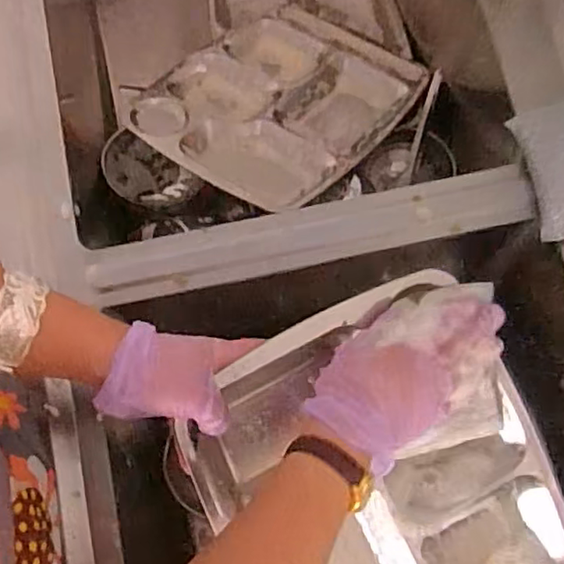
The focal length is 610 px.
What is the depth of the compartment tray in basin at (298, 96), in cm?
72.6
